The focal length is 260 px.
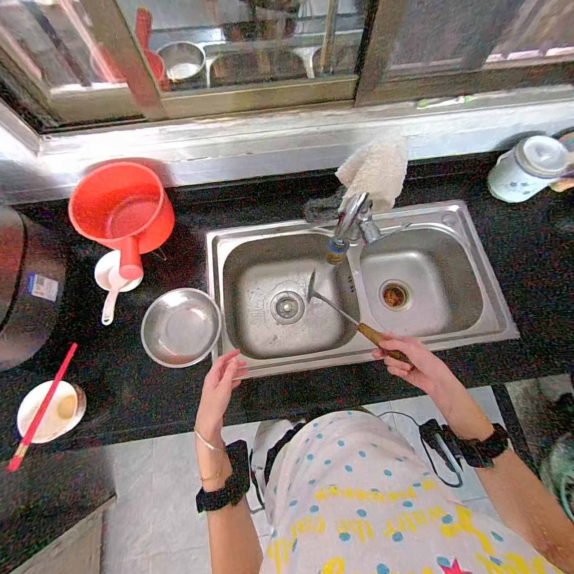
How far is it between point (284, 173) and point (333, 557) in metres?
0.734

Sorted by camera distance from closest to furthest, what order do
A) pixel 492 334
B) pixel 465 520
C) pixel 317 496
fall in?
pixel 465 520 < pixel 317 496 < pixel 492 334

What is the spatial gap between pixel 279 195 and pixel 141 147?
1.138ft

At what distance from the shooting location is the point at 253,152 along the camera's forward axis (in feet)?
2.072

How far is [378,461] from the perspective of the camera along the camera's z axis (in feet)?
1.132

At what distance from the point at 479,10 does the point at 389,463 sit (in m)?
0.840

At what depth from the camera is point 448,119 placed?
24.70 inches

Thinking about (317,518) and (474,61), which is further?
(474,61)

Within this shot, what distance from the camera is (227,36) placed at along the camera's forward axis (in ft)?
3.304

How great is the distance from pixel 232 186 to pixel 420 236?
1.953ft

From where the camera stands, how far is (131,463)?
1237 mm

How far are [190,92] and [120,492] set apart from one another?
1616 mm

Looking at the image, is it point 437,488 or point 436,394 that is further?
point 436,394

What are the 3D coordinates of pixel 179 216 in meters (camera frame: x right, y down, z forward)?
(-0.287, -0.189, 0.686)

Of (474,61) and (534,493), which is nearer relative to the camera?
(534,493)

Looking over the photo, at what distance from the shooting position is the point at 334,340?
791 mm

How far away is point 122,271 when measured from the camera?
1.546 feet

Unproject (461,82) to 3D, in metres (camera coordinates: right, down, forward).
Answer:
(0.406, -0.475, 0.595)

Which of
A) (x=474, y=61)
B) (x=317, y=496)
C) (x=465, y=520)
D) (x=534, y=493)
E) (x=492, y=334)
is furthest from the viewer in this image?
(x=492, y=334)

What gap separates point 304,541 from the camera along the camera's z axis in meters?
0.229

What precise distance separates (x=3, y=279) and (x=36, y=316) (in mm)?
88

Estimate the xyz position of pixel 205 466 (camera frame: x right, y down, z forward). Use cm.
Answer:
(-11.1, 24.4, 34.8)

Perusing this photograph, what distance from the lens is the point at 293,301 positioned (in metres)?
0.867
